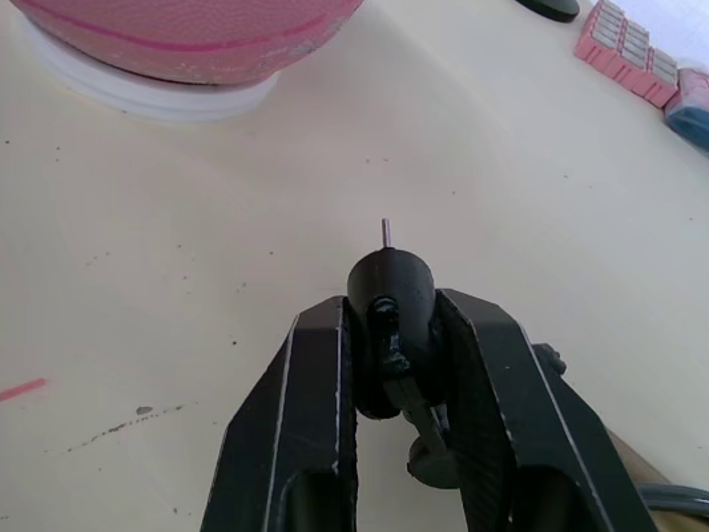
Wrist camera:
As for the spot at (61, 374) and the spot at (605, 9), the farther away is the spot at (605, 9).
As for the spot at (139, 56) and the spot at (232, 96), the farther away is the spot at (232, 96).
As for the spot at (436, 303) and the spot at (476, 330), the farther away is the spot at (436, 303).
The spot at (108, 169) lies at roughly 8.0 in from the camera.
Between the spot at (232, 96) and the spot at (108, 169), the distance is 2.7 in.
